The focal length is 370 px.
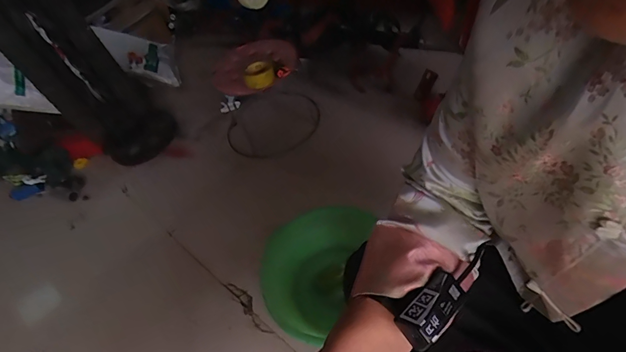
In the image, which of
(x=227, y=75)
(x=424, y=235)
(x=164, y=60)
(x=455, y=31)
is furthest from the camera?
(x=164, y=60)

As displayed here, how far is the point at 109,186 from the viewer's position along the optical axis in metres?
1.323

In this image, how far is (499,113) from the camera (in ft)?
0.849

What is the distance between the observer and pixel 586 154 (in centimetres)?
21.2

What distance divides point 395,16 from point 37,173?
143.1 cm

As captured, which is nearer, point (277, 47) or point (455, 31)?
point (277, 47)

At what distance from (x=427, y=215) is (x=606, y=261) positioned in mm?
149

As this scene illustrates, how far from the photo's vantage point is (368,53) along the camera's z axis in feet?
4.200

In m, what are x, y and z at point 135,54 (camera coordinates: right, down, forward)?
(-0.794, -0.543, 1.645)

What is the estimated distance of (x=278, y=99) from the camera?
1.371 meters

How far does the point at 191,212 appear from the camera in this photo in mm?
1290

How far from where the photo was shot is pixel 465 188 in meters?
0.351

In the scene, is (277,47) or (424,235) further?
(277,47)

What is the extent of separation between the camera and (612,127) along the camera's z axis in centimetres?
19.6

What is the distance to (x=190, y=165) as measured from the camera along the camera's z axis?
1.349 m

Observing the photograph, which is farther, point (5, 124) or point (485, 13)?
point (5, 124)

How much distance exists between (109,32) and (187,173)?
788 mm

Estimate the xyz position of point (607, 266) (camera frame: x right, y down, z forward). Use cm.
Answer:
(18.7, 5.7, 23.4)

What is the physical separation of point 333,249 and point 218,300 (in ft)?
1.134

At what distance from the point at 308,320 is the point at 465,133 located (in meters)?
0.689

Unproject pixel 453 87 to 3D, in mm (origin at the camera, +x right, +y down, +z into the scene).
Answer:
(122, -77, 318)

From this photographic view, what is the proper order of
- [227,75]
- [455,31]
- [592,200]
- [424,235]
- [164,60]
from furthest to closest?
1. [164,60]
2. [455,31]
3. [227,75]
4. [424,235]
5. [592,200]

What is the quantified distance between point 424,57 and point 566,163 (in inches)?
42.91
